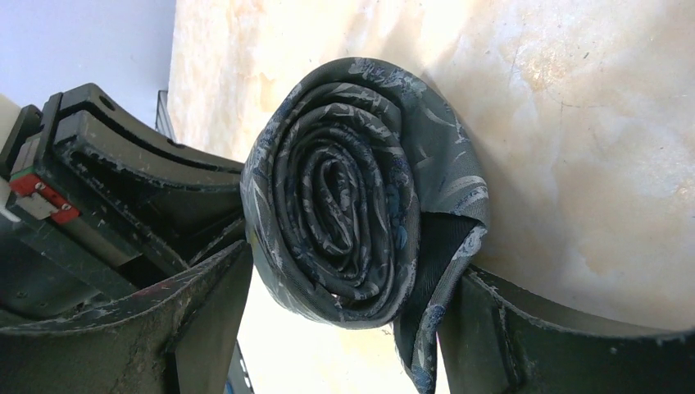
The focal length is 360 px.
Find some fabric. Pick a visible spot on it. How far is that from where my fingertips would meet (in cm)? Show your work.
Where the fingertips would meet: pixel (338, 248), depth ≈ 14.9 cm
Fabric: pixel (363, 184), depth ≈ 13.0 cm
Ahead = object depth - fingertip depth = 13.0 - 14.9 = -1.9 cm
Right of the fingertips ≈ 1.0 cm
Down from the fingertips ≈ -2.6 cm
Distance = sqrt(ahead^2 + right^2 + down^2) = sqrt((-1.9)^2 + 1.0^2 + (-2.6)^2) = 3.4 cm
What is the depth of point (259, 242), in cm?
12.2
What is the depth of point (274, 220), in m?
0.12
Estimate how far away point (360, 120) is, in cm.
12.9
